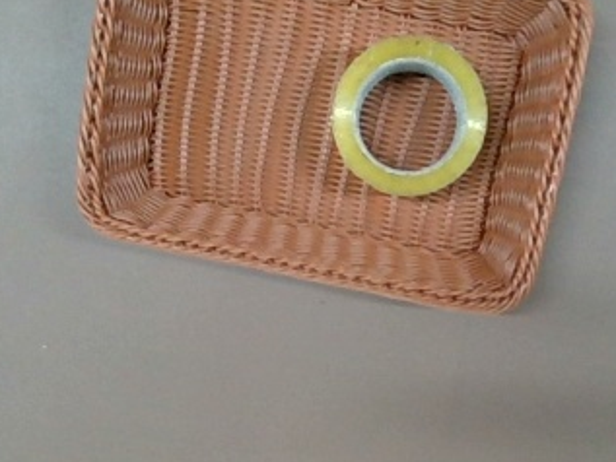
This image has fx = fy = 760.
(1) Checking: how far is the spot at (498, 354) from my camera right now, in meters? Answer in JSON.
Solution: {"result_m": 0.612}
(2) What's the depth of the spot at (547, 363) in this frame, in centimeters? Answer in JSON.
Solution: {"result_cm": 60.9}
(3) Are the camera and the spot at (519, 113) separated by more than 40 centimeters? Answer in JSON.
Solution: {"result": true}
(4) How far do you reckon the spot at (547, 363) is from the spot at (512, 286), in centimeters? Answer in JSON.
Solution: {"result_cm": 10.6}
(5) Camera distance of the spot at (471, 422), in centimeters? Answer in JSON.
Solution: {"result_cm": 61.7}
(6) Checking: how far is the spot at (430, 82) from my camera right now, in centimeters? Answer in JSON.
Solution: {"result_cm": 59.9}
